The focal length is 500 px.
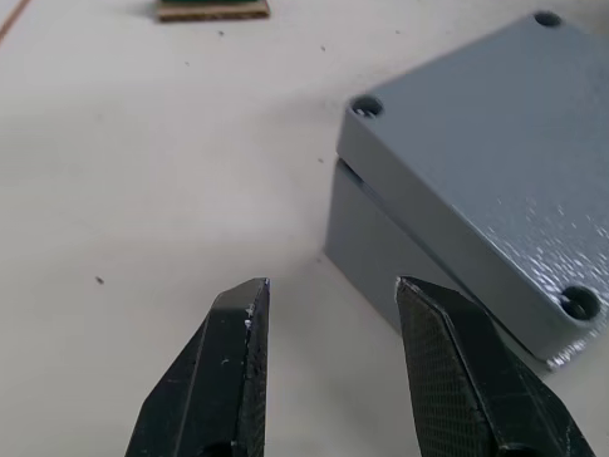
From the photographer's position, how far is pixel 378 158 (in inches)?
4.70

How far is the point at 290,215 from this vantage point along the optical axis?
169 mm

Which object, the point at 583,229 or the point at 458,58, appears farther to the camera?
the point at 458,58

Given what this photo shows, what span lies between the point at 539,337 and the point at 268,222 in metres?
0.09

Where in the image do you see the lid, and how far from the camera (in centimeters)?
[522, 166], 11.6 centimeters

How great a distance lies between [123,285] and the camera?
14.9 centimetres

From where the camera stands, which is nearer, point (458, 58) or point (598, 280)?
point (598, 280)

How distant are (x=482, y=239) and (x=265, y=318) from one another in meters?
0.05

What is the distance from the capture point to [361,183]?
0.13 metres

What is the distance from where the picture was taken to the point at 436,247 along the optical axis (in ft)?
0.39

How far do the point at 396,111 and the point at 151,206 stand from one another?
8.9cm

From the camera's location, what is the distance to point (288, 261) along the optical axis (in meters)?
0.16

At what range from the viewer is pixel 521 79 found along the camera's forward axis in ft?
0.44

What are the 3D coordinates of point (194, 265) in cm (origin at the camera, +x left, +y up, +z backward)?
(3.5, -1.2, -15.5)

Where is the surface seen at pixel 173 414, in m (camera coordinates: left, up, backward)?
(0.017, -0.024, -0.061)

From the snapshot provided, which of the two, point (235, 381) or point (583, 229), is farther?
point (583, 229)

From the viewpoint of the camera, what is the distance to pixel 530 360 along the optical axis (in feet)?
0.36
